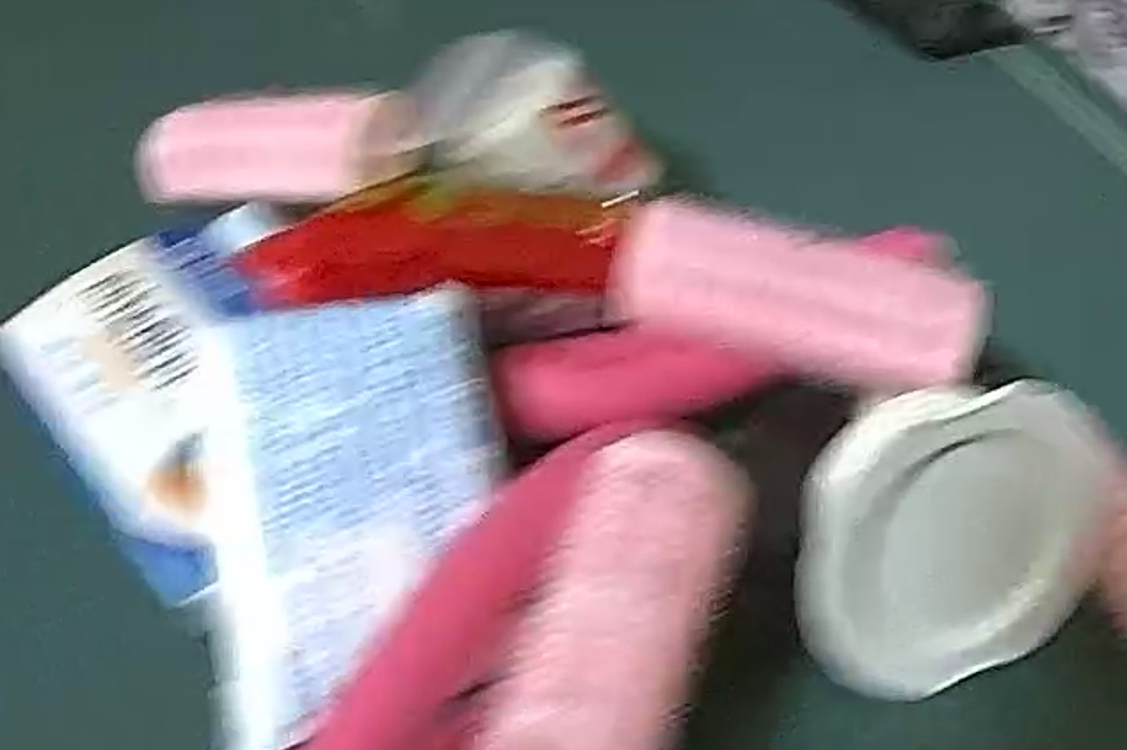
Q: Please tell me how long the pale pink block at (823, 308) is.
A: ~0.074 m
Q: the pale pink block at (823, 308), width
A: ~0.028 m
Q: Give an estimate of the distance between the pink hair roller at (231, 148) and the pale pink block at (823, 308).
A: ~0.144 m
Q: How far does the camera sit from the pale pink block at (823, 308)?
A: ~0.212 m
